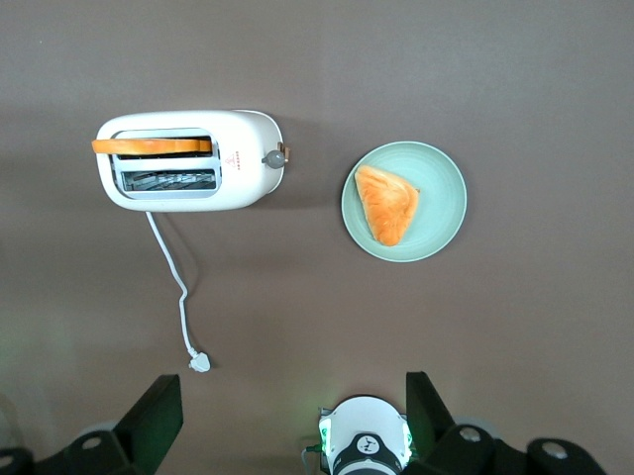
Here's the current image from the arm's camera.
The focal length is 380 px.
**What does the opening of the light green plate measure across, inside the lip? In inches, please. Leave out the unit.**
7.2

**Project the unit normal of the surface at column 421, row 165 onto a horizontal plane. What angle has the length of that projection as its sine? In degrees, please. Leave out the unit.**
5

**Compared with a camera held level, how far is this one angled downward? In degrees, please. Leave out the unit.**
73

